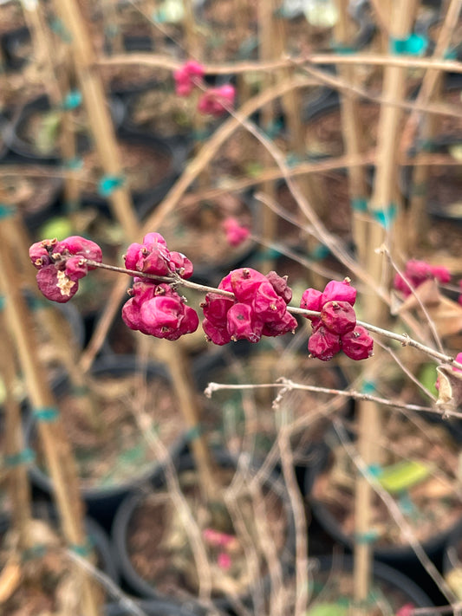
what's the real distance the pink berry cluster near (155, 295) to the pink berry near (80, 248)
[cm] Tell me briefly. -> roughly 1.6 centimetres
From the camera's point of view, is the pink berry cluster near (155, 295) more than 10 centimetres away? -> Yep
I want to know how far pixel (60, 258) is from pixel (151, 269). [cm] Tell me briefly. -> Best guess: 1.6 centimetres.
How far off is the pink berry near (80, 248) from whoever took this picture? [cm] Tell me briefly. -> 16.8 centimetres.
How far would I have to move to get from pixel (344, 301) to pixel (355, 339) in a straight line? [cm] Tell me briefly. -> Around 0.7 centimetres, point to point.
